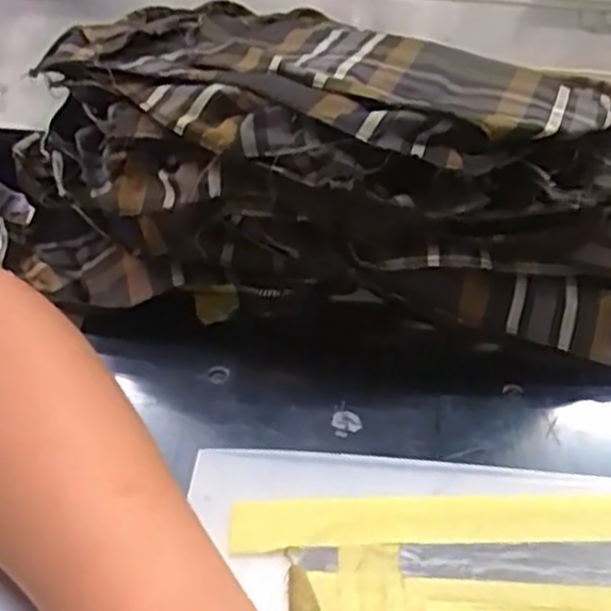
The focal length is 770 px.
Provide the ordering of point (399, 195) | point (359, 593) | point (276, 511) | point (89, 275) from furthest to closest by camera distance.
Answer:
point (89, 275), point (399, 195), point (276, 511), point (359, 593)

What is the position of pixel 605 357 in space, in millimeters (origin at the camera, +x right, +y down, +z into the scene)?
(152, 26, 384)

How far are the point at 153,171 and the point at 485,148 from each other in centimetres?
16.3

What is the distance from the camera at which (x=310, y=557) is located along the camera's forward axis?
0.302 metres

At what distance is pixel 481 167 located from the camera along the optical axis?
352mm

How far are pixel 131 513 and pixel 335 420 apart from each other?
0.445ft

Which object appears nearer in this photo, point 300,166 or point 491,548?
point 491,548

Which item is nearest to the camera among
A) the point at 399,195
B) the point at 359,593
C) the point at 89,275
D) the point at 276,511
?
the point at 359,593

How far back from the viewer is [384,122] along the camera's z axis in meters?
0.355

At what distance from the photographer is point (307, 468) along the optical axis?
0.341 metres

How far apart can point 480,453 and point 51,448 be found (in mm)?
187

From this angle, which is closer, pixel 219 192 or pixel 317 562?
pixel 317 562

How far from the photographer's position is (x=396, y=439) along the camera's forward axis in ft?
1.162

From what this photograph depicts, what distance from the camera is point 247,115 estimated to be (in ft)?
1.176

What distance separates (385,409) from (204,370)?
9.3cm

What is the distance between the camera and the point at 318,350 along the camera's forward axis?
0.426 m

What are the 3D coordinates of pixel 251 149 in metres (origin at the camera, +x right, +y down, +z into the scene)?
(-0.024, -0.071, 0.352)

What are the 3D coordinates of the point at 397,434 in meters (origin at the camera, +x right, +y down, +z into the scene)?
(0.043, 0.060, 0.358)

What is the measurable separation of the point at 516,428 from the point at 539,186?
0.388ft

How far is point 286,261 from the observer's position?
40.7 cm

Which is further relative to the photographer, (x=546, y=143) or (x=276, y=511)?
(x=546, y=143)

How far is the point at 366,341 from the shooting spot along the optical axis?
1.426 feet

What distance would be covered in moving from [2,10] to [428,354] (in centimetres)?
89.4
